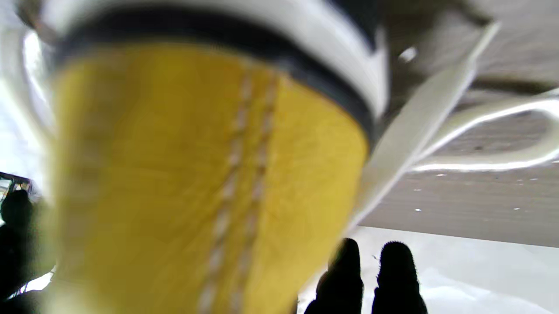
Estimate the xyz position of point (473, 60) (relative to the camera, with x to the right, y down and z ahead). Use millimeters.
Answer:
(58, -31, 67)

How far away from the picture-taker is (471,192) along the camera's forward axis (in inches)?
7.32

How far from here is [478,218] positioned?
27.4 cm

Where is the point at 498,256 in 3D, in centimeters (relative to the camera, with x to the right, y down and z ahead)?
(37.8, 14.4, 38.8)

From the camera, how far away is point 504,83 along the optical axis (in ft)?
0.239

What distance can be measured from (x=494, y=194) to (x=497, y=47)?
0.560 ft

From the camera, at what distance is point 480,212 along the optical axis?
0.805ft

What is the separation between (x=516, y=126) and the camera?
0.093 m

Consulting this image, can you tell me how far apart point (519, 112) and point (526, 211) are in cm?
19.8

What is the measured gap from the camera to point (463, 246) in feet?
1.341

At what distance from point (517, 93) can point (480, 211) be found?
0.220 meters

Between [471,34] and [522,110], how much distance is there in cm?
4.7

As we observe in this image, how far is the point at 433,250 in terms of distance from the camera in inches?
16.69

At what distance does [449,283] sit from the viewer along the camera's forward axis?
15.80 inches

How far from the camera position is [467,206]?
0.749ft

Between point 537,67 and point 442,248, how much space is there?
1.500 feet

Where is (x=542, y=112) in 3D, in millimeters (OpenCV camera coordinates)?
(95, -20, 82)
